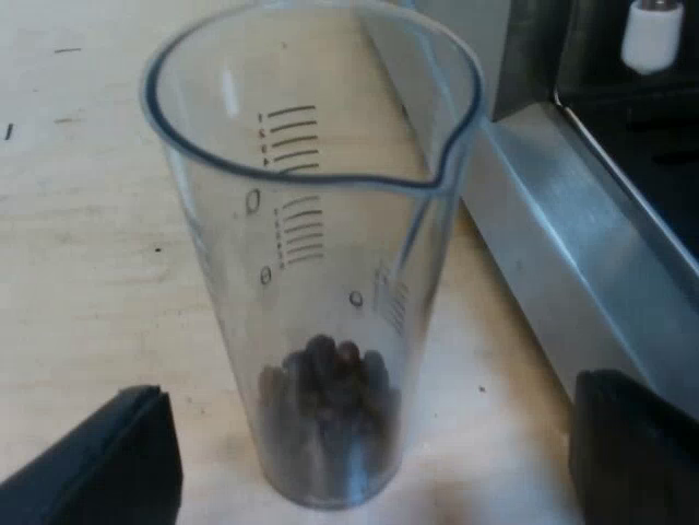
distance from camera to the point at x=256, y=130? I need it in centimeters.
Answer: 13.2 centimetres
distance from camera to the point at x=372, y=391? I need it in centimeters.
Answer: 13.9 centimetres
distance from camera to the point at x=526, y=252? I need it in centimeters.
Answer: 18.7 centimetres
distance from camera to the point at x=682, y=324? I need it in centimeters.
Answer: 14.8 centimetres
distance from camera to the point at x=518, y=343? I need it in centimeters.
Answer: 21.2 centimetres
